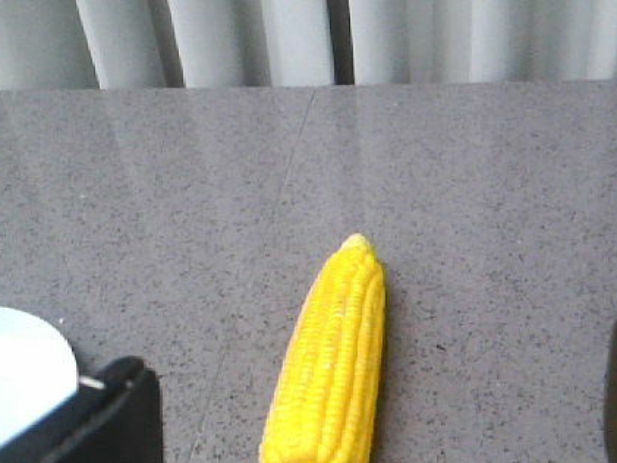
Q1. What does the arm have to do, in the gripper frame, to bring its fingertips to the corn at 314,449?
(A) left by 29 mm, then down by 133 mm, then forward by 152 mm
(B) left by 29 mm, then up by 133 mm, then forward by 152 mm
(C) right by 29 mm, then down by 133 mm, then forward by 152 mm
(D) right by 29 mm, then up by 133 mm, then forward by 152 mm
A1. (A)

